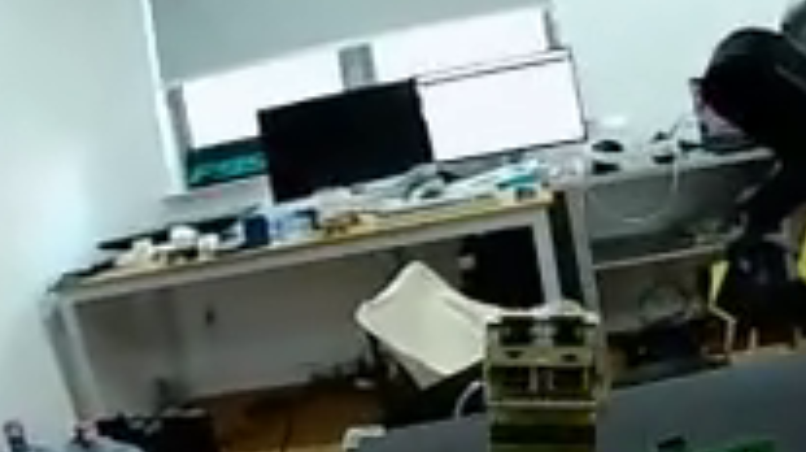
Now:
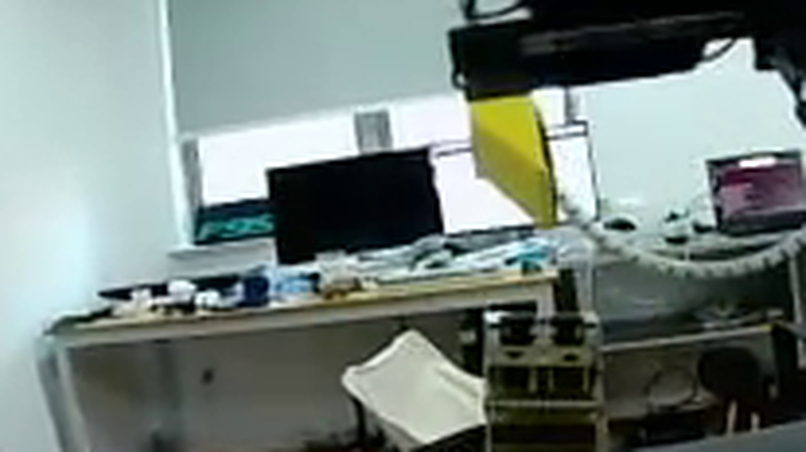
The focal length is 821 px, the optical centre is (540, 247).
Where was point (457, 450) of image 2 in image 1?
[469, 385]
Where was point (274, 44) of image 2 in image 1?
out of view
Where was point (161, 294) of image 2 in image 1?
[162, 241]
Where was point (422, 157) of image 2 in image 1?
[408, 88]
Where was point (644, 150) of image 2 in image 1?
[628, 70]
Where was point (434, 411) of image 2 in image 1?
[442, 338]
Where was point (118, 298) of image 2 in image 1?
[119, 248]
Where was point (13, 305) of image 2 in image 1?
[15, 265]
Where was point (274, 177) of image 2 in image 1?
[263, 118]
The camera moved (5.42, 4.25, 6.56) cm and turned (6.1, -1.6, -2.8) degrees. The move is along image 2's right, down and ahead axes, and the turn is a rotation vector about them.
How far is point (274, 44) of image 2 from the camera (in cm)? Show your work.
Same point in image 1: out of view, so can't triangulate
Depth ≈ 319.9 cm
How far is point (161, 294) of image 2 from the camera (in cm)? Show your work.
Same point in image 1: (162, 241)
Lens distortion: too large to triangulate
Depth ≈ 269.1 cm
